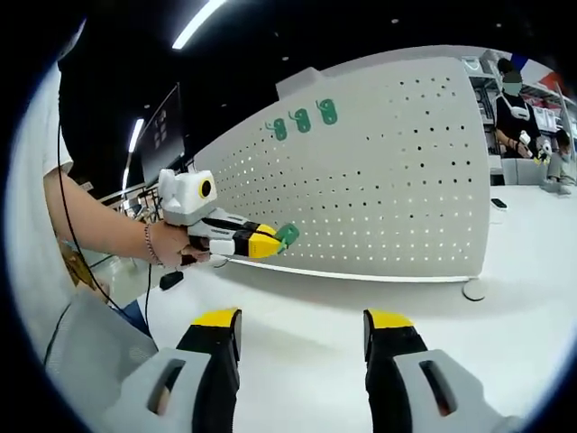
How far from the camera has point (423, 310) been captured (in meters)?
0.23

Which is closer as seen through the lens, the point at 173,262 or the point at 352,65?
the point at 173,262

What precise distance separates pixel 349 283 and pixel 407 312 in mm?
139

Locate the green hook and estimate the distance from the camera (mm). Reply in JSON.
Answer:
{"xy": [287, 234], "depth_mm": 240}

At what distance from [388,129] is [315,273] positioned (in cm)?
32.6

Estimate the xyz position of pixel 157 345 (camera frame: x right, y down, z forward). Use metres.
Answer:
(-0.289, 0.250, 0.243)

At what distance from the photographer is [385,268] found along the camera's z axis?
0.32 meters

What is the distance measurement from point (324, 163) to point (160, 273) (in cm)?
75.9

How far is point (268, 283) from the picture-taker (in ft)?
1.40

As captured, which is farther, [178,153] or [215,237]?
[178,153]

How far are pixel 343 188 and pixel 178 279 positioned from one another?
0.57 meters

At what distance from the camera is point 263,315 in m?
0.32

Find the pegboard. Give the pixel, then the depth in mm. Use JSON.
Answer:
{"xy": [397, 172], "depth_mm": 256}

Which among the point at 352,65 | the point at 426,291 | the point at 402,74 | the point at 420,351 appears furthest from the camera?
the point at 352,65

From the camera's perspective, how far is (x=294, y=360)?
21.1 cm

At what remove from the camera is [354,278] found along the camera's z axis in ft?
1.19

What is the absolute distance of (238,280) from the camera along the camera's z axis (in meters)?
0.47

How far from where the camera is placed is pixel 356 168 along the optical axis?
0.29 m

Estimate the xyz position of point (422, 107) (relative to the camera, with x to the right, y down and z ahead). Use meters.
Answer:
(0.176, -0.164, 0.196)
